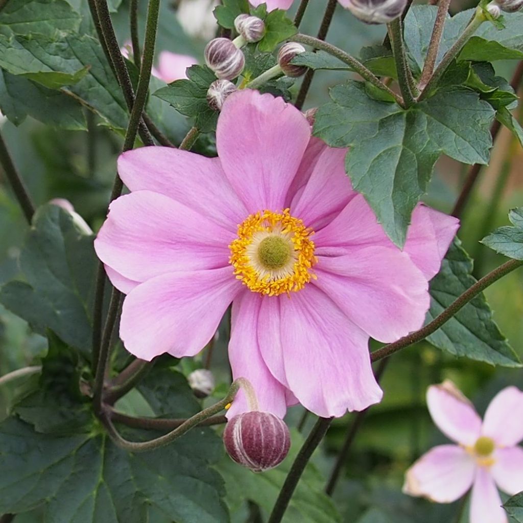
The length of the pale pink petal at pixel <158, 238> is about 1 inch.
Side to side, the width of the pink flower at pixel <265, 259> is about 3 inches.
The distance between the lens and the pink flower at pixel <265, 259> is 10 inches.
